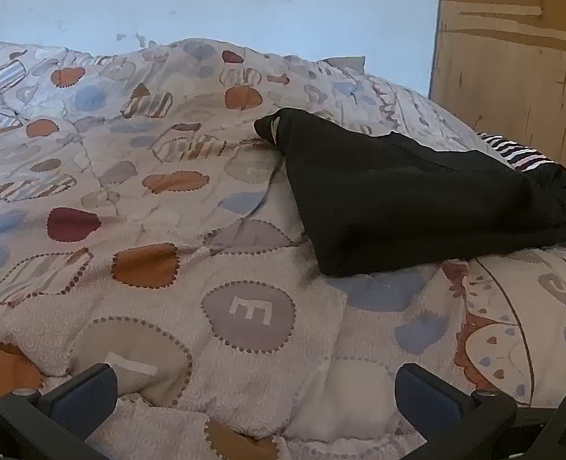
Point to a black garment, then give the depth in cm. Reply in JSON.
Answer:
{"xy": [418, 201], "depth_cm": 27.4}

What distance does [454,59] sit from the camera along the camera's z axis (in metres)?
1.431

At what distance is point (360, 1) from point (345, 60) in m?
0.352

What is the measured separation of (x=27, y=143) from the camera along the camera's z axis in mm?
490

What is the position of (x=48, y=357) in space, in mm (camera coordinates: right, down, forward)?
(-114, 61, 180)

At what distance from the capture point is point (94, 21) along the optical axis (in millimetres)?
1347

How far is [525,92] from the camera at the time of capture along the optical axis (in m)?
1.063

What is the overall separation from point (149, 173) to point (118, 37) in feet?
4.133

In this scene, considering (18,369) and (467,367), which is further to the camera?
(467,367)

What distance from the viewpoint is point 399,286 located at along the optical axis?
266 mm

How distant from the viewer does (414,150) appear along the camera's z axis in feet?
1.611

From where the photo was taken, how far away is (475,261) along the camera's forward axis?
27.9cm

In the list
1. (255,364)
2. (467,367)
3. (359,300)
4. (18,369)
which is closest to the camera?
(18,369)

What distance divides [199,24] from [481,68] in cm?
99.4

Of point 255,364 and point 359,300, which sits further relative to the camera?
point 359,300

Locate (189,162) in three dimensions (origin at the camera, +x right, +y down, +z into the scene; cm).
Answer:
(-9.8, -7.3, 44.5)

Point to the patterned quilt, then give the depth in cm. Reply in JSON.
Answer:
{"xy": [33, 189], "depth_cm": 36.8}

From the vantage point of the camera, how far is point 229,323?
23.7 centimetres

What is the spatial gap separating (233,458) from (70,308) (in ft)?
0.389
